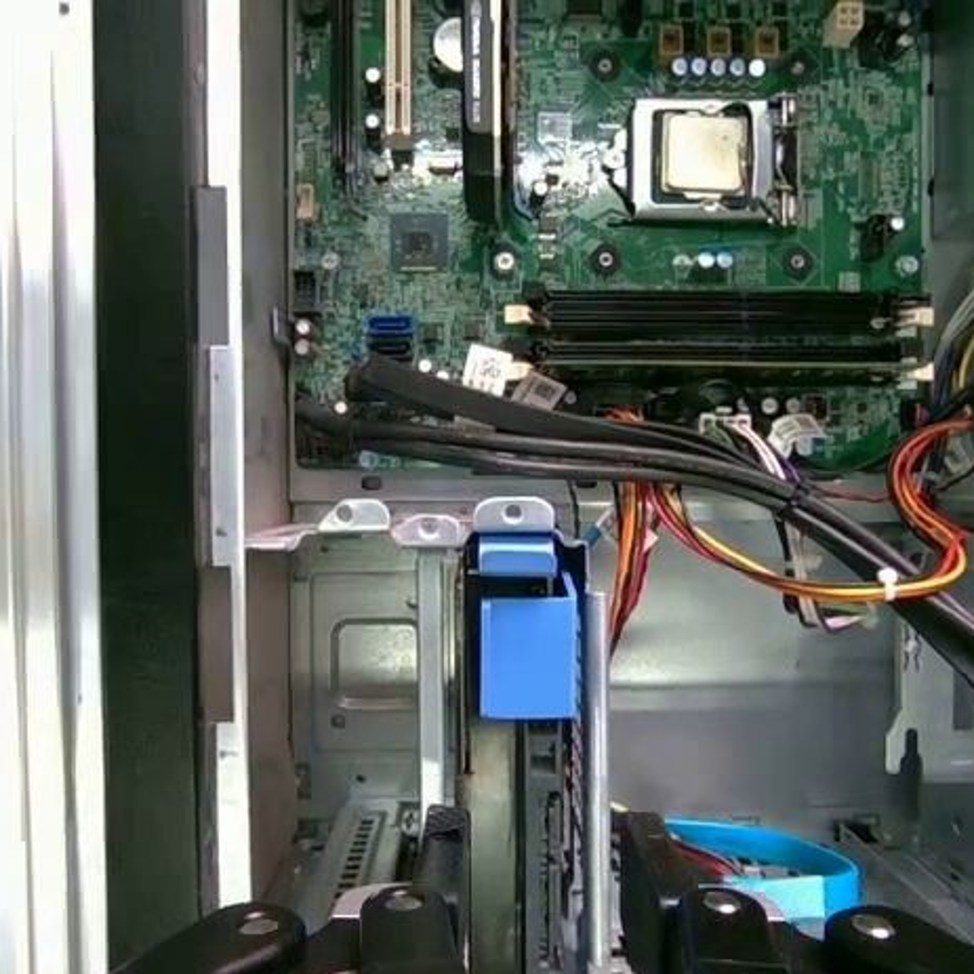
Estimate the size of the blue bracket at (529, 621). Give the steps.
True span ≈ 3.9 cm
Edge pixels: (529, 535), (529, 718)
Apparent span = 718 - 535 = 183 px
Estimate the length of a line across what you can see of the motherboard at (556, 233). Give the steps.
True span ≈ 24.2 cm
Edge pixels: (295, 233), (922, 233)
Apparent span = 922 - 295 = 627 px
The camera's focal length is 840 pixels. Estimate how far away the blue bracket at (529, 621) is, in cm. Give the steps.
Distance = focal length · true span / apparent span = 840 · 3.9 / 183 = 17.9 cm
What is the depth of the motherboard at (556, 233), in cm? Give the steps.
Distance = focal length · true span / apparent span = 840 · 24.2 / 627 = 32.4 cm
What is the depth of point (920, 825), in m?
0.33
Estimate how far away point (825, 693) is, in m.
0.34
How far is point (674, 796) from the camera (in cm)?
33.9
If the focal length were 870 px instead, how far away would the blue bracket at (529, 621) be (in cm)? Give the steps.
Distance = focal length · true span / apparent span = 870 · 3.9 / 183 = 18.5 cm
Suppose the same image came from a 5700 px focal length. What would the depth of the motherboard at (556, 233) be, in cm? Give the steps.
Distance = focal length · true span / apparent span = 5700 · 24.2 / 627 = 220.0 cm
